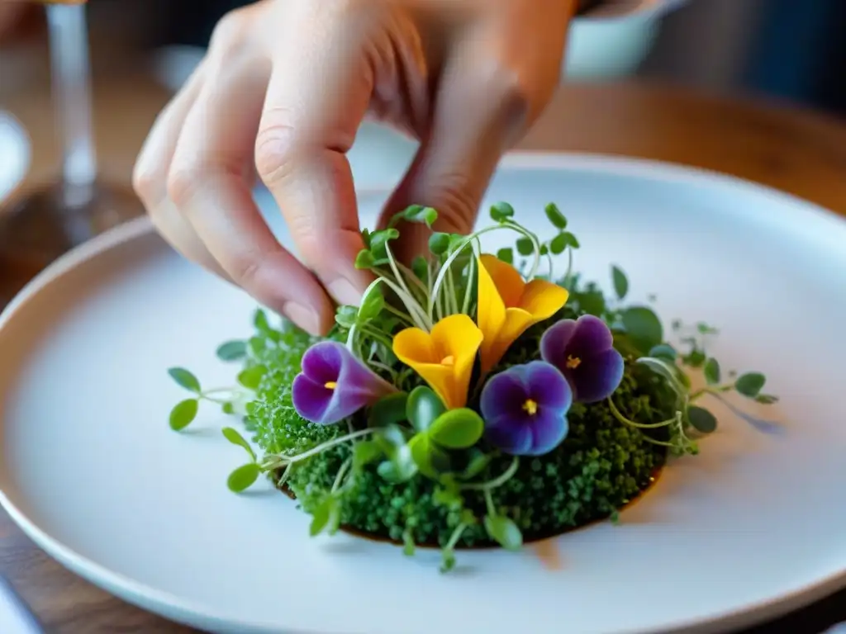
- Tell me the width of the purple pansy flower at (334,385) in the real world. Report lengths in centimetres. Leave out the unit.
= 2.4
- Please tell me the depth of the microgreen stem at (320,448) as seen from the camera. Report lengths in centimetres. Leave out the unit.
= 33.7
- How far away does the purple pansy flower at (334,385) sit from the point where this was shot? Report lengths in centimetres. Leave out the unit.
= 34.0
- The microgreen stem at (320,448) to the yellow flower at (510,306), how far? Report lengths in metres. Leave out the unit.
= 0.059
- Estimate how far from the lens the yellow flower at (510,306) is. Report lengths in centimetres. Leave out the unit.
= 35.6
